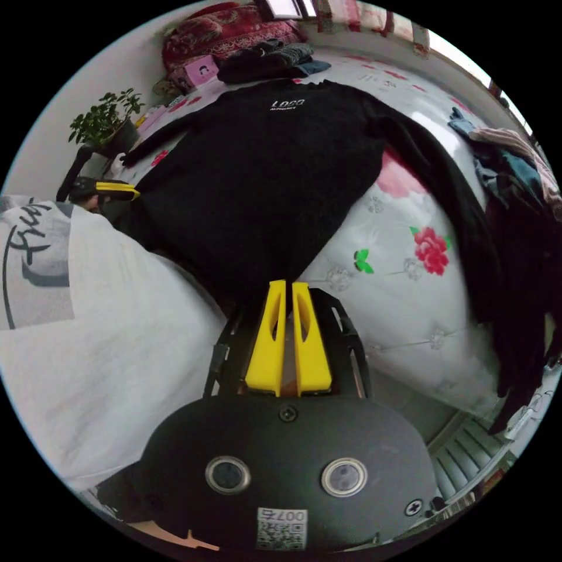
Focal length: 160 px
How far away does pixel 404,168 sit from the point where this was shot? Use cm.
21.4 cm

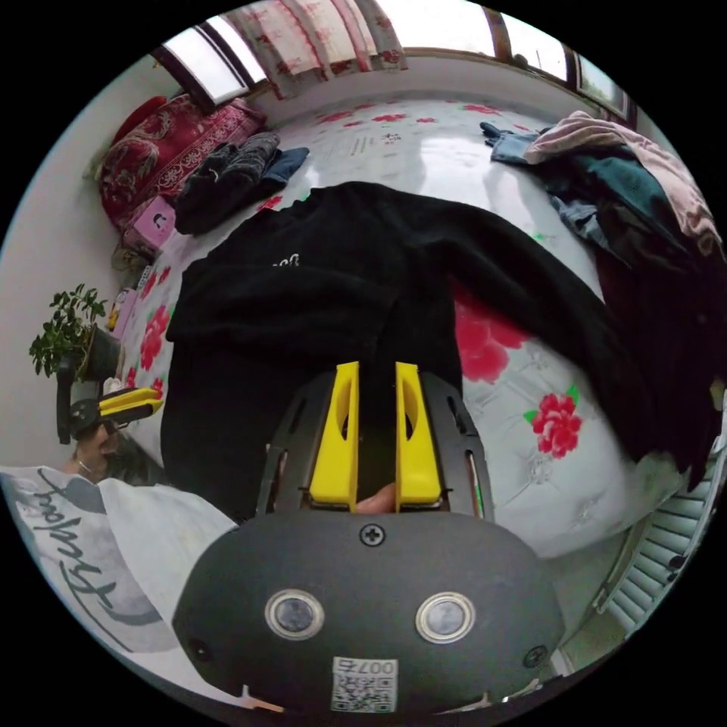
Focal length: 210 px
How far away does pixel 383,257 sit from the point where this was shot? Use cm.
27.7 cm

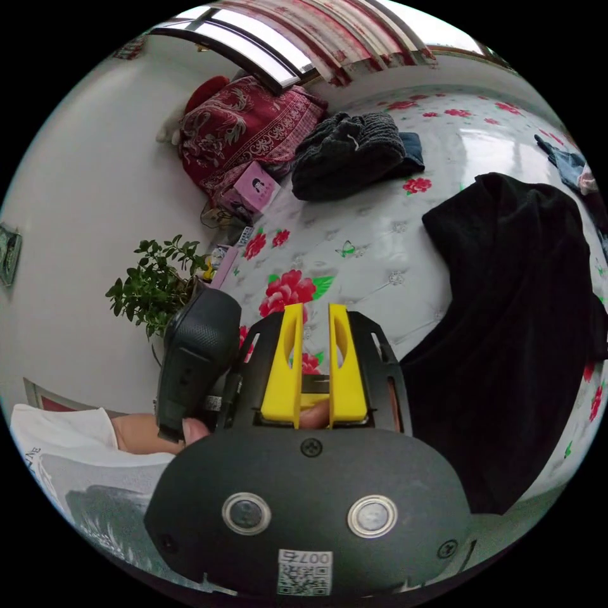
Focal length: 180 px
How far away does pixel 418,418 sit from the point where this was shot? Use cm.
22.1 cm

